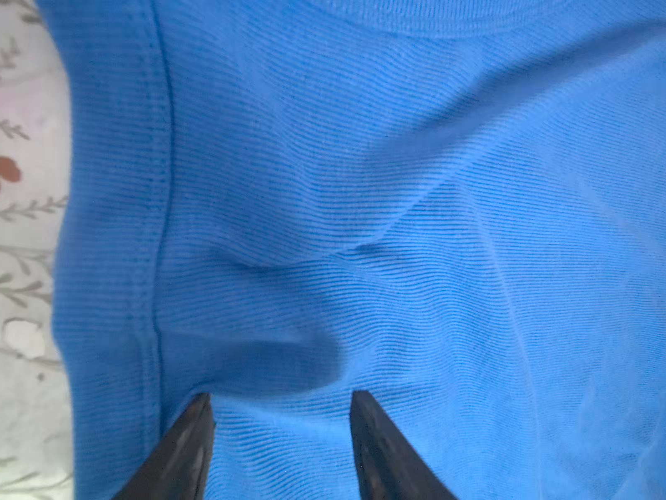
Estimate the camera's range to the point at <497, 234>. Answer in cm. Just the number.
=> 13.4
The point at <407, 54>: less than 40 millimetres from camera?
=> no
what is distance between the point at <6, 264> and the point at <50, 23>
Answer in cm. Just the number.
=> 5.8
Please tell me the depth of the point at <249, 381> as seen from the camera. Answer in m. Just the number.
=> 0.093
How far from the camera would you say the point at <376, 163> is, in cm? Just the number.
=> 10.1
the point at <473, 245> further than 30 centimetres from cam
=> no
